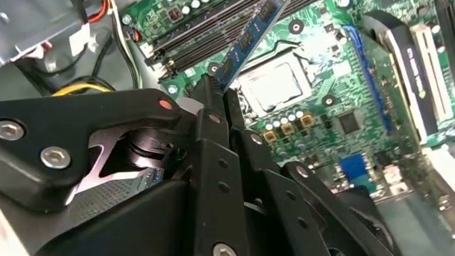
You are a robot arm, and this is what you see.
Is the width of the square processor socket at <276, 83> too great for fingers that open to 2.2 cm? Yes.
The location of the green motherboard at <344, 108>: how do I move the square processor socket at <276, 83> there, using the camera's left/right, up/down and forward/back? 6.5 cm right, 2.1 cm down, 1.2 cm forward.
